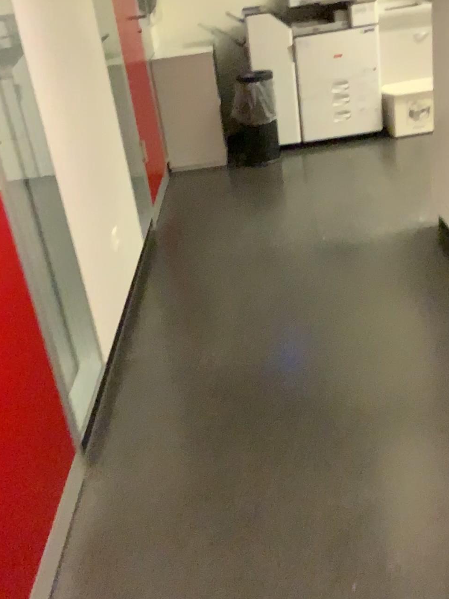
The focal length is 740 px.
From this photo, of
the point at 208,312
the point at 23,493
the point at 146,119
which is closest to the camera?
the point at 23,493

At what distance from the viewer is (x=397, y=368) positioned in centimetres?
260

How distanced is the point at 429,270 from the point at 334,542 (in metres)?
1.73

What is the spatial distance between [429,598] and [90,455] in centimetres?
116

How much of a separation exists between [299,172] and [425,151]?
85 cm

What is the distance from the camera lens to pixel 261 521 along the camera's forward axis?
200 centimetres

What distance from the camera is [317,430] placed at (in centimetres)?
233

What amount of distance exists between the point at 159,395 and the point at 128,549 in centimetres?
75

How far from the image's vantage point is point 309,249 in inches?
146

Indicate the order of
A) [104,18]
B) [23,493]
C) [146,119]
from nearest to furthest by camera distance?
[23,493] < [104,18] < [146,119]

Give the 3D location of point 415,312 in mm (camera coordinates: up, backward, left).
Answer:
(-51, -2957, -768)

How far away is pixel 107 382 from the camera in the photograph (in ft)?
8.82

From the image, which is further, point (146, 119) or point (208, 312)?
point (146, 119)

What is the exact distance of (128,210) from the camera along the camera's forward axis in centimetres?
366

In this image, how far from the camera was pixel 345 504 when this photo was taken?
2010mm

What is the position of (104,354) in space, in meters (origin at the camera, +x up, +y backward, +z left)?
(-0.20, -2.73, 0.44)

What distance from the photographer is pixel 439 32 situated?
10.0 ft

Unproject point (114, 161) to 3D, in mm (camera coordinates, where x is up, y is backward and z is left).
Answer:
(638, -3448, 510)

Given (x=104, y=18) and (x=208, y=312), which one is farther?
(x=104, y=18)

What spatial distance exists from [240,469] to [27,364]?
27.9 inches

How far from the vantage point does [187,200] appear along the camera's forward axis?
15.3 ft

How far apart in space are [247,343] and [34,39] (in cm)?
133

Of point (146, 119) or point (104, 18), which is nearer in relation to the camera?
point (104, 18)
